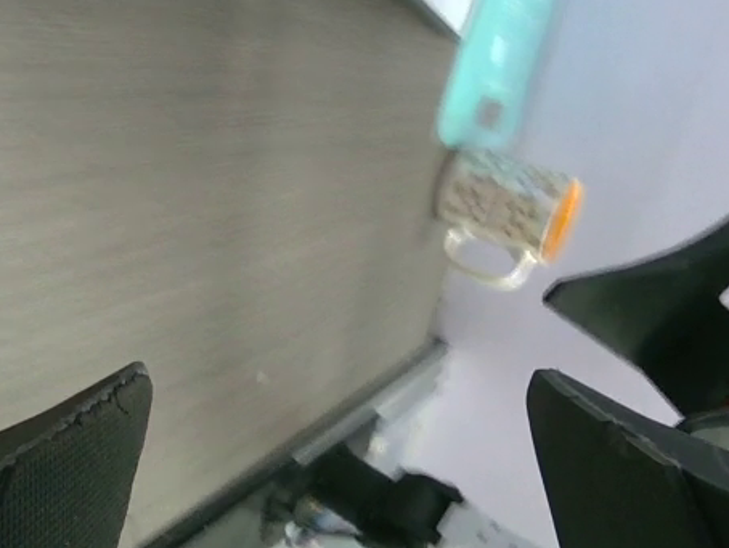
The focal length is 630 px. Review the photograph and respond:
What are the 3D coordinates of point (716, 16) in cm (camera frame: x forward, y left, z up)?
(67.6, -37.5, 27.3)

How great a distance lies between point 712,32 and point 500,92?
0.247 metres

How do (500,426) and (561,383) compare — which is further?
(500,426)

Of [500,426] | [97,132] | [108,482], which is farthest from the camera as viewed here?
[500,426]

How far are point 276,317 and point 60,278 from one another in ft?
0.630

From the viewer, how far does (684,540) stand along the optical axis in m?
0.080

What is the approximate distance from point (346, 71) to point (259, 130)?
84mm

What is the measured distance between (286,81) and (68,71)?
0.140 metres

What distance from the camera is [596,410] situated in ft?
0.360

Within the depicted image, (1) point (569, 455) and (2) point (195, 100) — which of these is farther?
(2) point (195, 100)

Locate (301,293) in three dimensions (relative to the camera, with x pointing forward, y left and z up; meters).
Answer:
(0.479, 0.048, -0.015)

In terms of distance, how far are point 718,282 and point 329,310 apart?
310 millimetres

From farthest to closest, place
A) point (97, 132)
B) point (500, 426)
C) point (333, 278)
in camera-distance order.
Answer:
point (500, 426) → point (333, 278) → point (97, 132)

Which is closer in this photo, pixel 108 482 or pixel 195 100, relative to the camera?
pixel 108 482

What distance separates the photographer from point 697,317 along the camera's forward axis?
0.956 ft

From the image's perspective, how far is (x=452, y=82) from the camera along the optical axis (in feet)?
1.806

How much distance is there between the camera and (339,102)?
423mm

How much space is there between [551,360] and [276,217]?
0.561 metres

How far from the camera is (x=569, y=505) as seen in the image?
120mm

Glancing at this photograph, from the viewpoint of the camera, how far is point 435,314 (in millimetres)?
762

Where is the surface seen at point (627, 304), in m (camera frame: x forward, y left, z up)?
(0.279, -0.116, -0.014)

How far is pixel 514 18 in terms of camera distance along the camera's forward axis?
607 mm

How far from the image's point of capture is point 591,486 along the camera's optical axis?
0.360 feet
